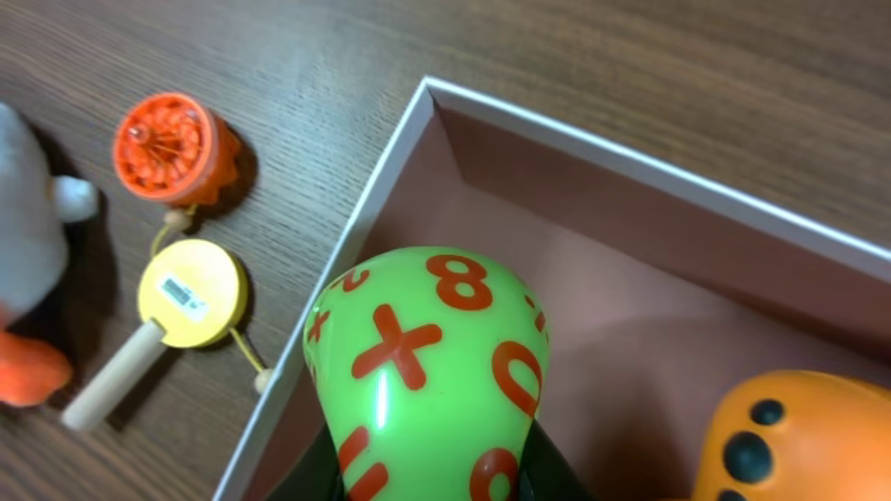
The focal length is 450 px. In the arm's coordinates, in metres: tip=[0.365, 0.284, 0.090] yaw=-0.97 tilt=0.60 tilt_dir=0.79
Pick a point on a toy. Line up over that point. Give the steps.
Toy: at (425, 333)
Spot straight below the gripper: (440, 414)
Offset right in the image: about 0.000 m
Offset up in the image: about 0.017 m
Image right, in the arm's axes = (cos(yaw), sin(yaw)) = (cos(-0.97), sin(-0.97)) = (0.565, -0.825)
Image up, in the arm's axes = (-sin(yaw), cos(yaw)) = (0.825, 0.565)
Move = offset right * image right + offset up * image up = 0.000 * (0.565, -0.825) + 0.017 * (0.825, 0.565) = (0.014, 0.010) m
New position = tip + move = (0.365, 0.284) + (0.014, 0.010) = (0.379, 0.294) m
Distance to move = sqrt(0.014^2 + 0.010^2) = 0.017 m
Lined up to begin with (within 0.02 m)? 0.017 < 0.02, so yes
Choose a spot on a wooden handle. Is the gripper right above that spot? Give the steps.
Wooden handle: at (113, 383)
Spot straight below the gripper: (440, 414)
Offset right in the image: about -0.160 m
Offset up in the image: about -0.010 m, ignoring height (the point only appears above the landing spot because of the viewpoint)
Image right, in the arm's axes = (cos(yaw), sin(yaw)) = (cos(-0.97), sin(-0.97)) = (0.565, -0.825)
Image up, in the arm's axes = (-sin(yaw), cos(yaw)) = (0.825, 0.565)
Move = offset right * image right + offset up * image up = -0.160 * (0.565, -0.825) + (-0.010) * (0.825, 0.565) = (-0.099, 0.126) m
New position = tip + move = (0.365, 0.284) + (-0.099, 0.126) = (0.266, 0.410) m
Distance to move = sqrt((-0.099)^2 + 0.126^2) = 0.160 m
Lined up (within 0.02 m)? 0.160 >= 0.02, so no
